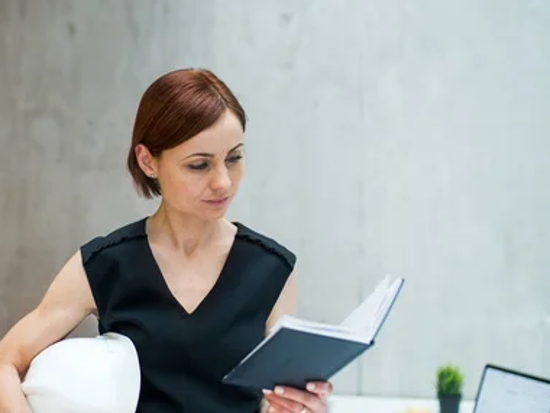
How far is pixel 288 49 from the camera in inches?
124

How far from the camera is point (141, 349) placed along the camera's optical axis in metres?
1.87

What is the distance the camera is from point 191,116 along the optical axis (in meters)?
1.83

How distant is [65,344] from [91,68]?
5.35 ft

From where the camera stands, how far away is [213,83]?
1907 mm

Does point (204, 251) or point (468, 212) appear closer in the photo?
point (204, 251)

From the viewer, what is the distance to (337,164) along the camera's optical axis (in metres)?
3.16

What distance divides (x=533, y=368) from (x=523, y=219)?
0.51 meters

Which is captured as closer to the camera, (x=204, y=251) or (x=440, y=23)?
(x=204, y=251)

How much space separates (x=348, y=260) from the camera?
3.17 metres

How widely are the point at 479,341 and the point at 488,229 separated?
1.27ft

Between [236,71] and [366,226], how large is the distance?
0.71 meters

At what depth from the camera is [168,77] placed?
1.89m

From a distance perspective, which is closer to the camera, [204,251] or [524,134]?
[204,251]

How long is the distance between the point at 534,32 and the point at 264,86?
36.6 inches

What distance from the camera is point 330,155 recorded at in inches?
124

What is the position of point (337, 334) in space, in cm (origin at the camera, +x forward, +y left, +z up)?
(156, -11, -22)

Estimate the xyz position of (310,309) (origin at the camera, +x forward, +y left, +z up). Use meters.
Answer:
(3.19, -0.12, -0.36)

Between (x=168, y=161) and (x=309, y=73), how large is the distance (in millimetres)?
1374

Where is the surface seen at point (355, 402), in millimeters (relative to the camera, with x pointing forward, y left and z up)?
(3136, -278, -678)

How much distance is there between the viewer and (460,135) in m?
3.12
